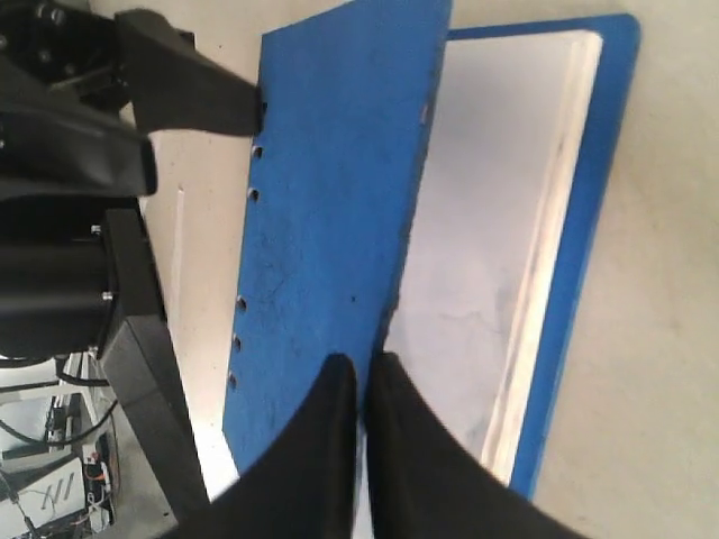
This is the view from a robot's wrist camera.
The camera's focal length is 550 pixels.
Q1. Depth of the point at (221, 463) from the viewer?
(A) 12.9 cm (B) 32.6 cm (C) 20.5 cm (D) 8.1 cm
A1. B

Q2. What's the distance from my viewpoint to the point at (457, 102)?
(A) 75.9 cm (B) 17.2 cm (C) 36.1 cm
A2. B

Q3. From the camera, how far is the point at (498, 463)?
(A) 30.8 cm (B) 15.4 cm (C) 7.7 cm
A3. B

Q4. Depth of the point at (176, 43) from the viewer?
(A) 20.9 cm (B) 9.9 cm (C) 44.2 cm
A4. A

